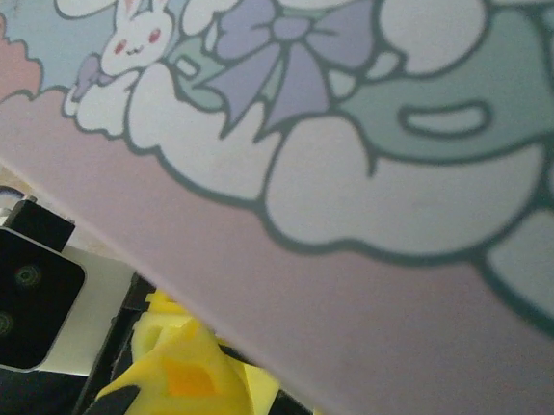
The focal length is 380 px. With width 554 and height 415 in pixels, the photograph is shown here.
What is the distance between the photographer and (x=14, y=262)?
5.52 inches

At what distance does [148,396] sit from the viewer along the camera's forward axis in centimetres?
6.6

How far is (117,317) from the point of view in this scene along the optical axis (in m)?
0.159

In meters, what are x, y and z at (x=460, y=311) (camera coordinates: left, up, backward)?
(-0.025, -0.014, -0.050)

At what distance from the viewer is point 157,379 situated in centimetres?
7.0

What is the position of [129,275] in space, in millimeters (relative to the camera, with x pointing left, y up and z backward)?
(68, -31, -175)

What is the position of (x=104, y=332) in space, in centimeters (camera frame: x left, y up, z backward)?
(7.4, -5.3, -16.2)

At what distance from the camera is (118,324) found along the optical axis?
6.14 inches

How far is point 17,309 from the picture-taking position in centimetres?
14.0

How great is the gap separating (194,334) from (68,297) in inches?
3.70

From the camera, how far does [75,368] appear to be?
0.518ft

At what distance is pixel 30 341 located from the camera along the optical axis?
0.142 meters

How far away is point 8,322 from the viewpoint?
0.455 ft
